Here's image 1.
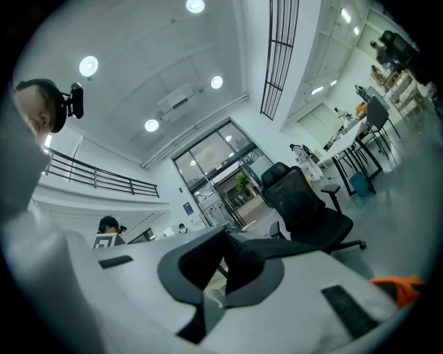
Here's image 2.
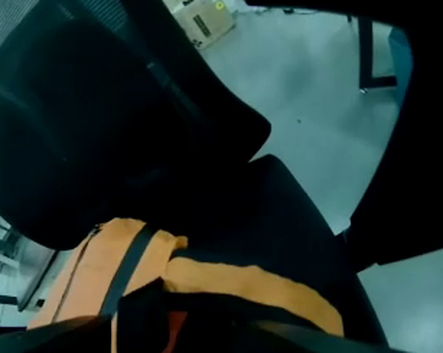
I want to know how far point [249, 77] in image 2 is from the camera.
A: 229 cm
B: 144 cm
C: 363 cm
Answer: B: 144 cm
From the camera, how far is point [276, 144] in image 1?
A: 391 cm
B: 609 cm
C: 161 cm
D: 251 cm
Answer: A: 391 cm
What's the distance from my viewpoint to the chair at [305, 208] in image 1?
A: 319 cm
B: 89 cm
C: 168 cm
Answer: B: 89 cm
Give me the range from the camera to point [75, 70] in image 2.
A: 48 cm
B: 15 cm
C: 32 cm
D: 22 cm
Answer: D: 22 cm
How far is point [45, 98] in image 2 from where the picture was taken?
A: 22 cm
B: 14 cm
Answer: A: 22 cm
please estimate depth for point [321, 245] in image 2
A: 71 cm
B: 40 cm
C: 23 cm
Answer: C: 23 cm
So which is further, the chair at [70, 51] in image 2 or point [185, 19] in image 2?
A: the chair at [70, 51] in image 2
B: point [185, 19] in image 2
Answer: B: point [185, 19] in image 2
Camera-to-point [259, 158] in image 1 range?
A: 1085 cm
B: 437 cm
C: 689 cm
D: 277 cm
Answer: B: 437 cm
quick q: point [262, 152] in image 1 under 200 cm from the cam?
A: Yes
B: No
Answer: B: No
